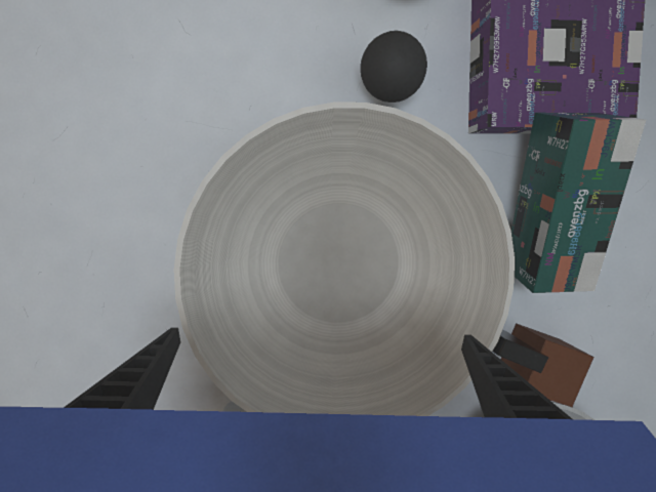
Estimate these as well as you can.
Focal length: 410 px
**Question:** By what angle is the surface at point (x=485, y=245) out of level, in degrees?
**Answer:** 60

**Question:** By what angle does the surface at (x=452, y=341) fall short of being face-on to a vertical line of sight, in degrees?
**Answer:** 59

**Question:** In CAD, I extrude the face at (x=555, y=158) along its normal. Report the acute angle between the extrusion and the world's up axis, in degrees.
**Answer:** 90

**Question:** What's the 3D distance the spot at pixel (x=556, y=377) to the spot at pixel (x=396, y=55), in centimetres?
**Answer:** 22.1

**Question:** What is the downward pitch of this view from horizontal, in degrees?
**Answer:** 81

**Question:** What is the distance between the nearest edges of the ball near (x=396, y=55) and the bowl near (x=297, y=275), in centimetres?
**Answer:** 2.4

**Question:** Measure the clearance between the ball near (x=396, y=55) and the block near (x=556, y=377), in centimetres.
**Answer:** 17.3

